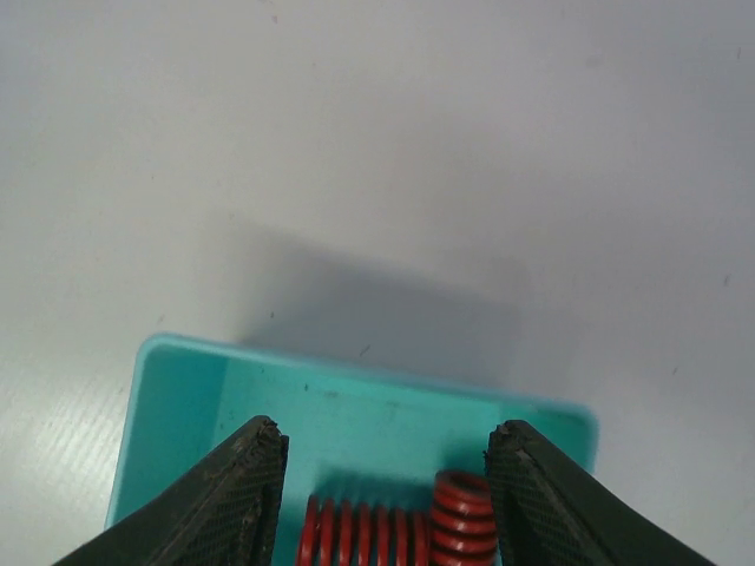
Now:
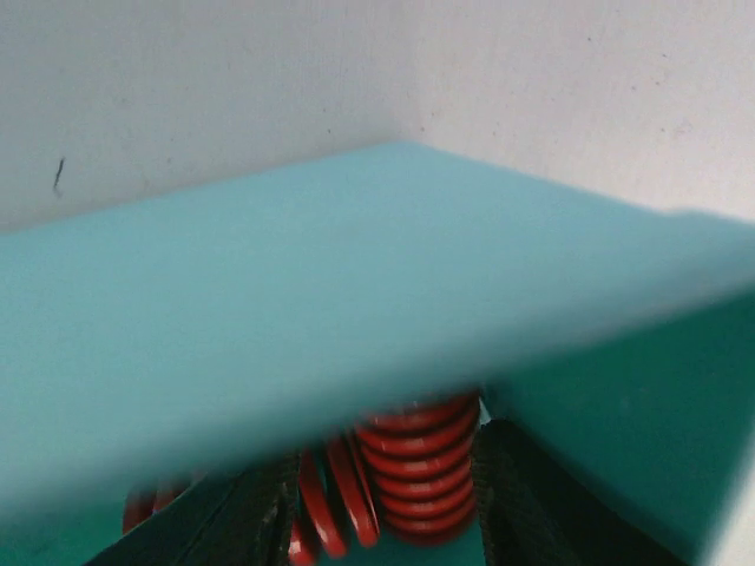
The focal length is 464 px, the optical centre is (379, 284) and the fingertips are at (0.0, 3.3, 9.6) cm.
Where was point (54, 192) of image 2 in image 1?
[360, 356]
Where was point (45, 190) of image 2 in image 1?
[356, 354]
